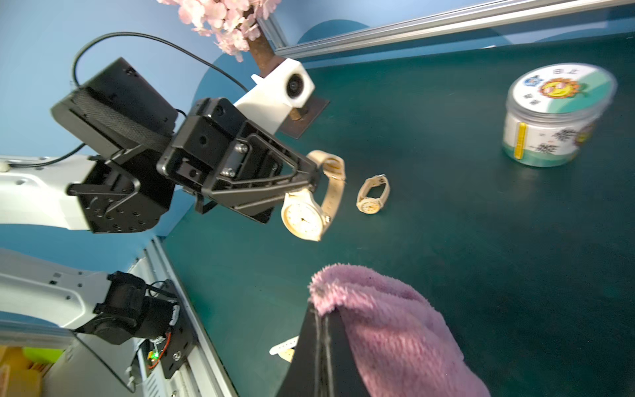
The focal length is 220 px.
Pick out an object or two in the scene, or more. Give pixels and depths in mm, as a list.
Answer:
- cream watch [311,212]: 151 mm

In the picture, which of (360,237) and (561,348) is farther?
(360,237)

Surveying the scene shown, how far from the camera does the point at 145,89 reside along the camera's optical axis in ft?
0.631

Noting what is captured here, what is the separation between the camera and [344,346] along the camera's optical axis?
2.87 inches

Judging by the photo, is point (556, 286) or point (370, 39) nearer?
point (556, 286)

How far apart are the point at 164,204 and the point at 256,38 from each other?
16.16 inches

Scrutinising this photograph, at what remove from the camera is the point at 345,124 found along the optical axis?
557 mm

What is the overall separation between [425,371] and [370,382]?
0.078 ft

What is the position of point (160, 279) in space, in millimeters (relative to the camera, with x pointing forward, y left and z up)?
(553, 390, -214)

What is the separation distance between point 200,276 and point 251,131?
1.439ft

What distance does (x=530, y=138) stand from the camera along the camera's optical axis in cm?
27.6

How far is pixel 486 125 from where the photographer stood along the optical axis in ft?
1.226

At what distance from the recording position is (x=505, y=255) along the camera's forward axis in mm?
267

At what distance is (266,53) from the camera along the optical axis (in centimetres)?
50.9

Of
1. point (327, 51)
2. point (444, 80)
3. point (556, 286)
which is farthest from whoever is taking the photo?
point (327, 51)

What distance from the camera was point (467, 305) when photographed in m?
0.258

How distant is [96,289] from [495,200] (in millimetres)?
600

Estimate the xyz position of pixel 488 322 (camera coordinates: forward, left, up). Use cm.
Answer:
(24.3, -18.7, -13.8)
